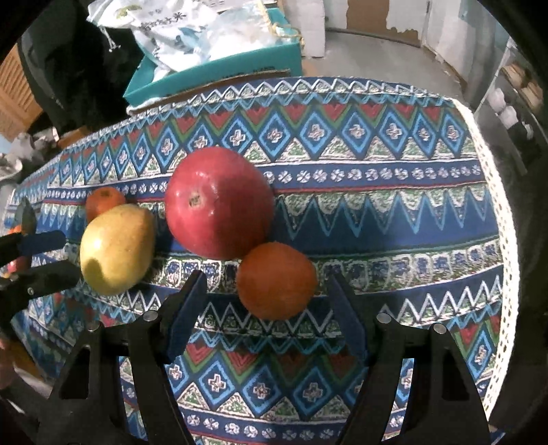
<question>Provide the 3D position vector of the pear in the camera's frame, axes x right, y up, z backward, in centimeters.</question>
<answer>(-10.1, -1.7, -11.8)</answer>
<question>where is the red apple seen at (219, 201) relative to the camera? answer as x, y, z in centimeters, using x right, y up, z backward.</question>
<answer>(-2.4, 1.0, -10.9)</answer>
